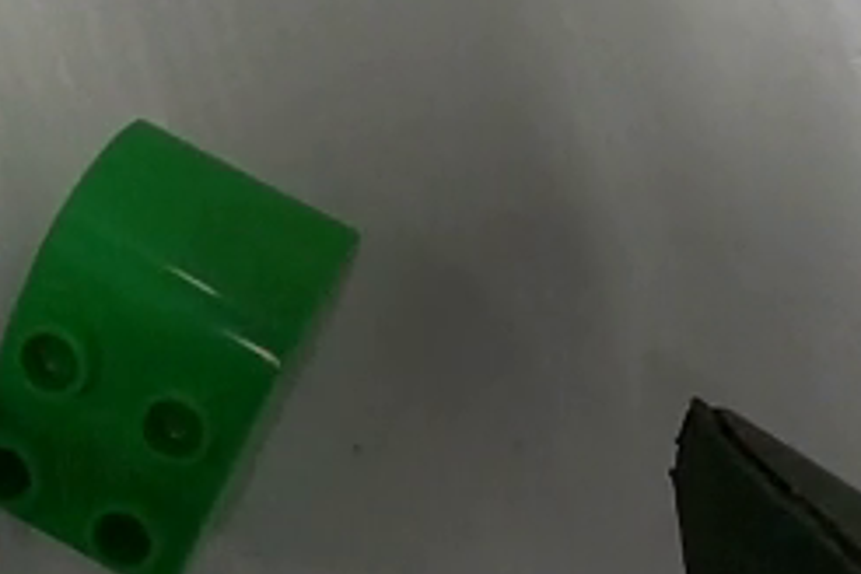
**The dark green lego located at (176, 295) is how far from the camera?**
about 15.7 centimetres

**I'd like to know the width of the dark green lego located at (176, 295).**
about 3.1 centimetres

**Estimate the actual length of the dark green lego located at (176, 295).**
about 4.9 centimetres

